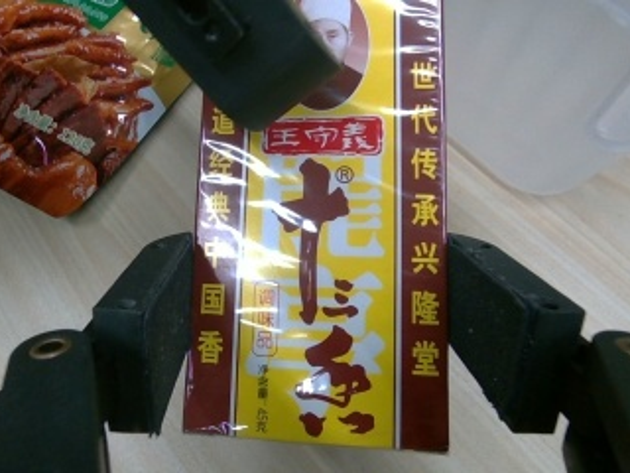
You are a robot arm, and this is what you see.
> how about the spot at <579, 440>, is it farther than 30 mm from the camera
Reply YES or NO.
YES
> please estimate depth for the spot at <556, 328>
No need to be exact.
65 mm
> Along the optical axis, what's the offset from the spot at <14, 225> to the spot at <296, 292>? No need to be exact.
-95 mm
